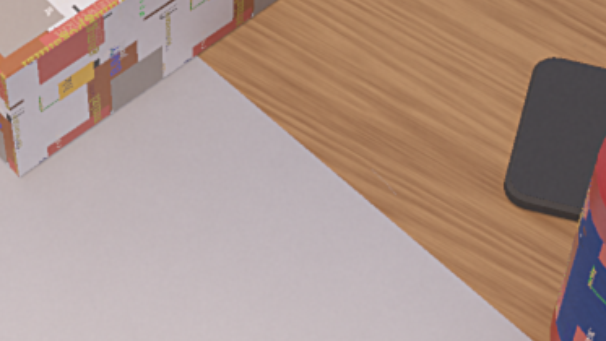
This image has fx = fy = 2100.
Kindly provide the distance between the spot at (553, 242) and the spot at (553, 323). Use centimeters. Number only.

4.2

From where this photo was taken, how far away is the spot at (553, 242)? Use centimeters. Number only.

80.8

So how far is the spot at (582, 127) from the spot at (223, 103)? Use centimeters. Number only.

14.2

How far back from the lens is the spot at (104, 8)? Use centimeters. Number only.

77.8

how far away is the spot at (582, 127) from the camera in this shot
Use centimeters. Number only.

82.8

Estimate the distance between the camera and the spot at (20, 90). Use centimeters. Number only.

77.2

